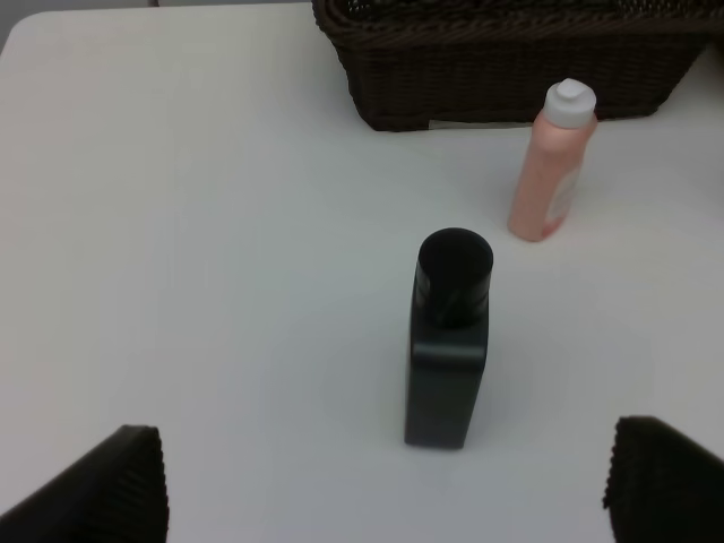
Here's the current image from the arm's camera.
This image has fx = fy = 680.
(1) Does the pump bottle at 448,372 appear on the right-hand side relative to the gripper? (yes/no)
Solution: yes
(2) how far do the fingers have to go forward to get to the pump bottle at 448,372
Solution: That'd be 155 millimeters.
